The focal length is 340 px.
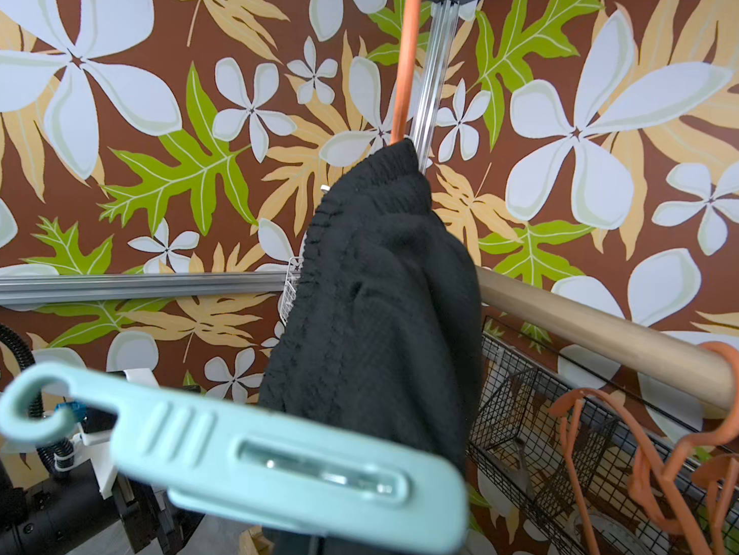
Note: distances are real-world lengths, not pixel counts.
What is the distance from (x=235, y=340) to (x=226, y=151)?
343 mm

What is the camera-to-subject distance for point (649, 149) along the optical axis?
0.452 m

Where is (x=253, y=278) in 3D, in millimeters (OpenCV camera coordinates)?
(-225, 2, 633)

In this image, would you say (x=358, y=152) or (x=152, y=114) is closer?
(x=152, y=114)

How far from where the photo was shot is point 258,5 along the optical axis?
1.674 ft

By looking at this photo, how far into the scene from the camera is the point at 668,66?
1.429ft

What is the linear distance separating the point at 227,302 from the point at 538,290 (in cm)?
54.3

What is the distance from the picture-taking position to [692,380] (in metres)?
0.221

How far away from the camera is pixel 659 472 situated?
0.791 feet

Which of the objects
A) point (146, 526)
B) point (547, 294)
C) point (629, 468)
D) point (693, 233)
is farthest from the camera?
point (629, 468)

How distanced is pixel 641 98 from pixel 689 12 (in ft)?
0.274

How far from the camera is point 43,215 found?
436mm

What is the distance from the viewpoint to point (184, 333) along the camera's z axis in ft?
2.002

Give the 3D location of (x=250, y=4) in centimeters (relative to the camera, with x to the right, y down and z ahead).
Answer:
(-18.1, -38.4, 50.3)

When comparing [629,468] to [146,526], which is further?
[629,468]

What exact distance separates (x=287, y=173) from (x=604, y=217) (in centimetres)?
50.1

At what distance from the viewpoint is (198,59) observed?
1.595 feet
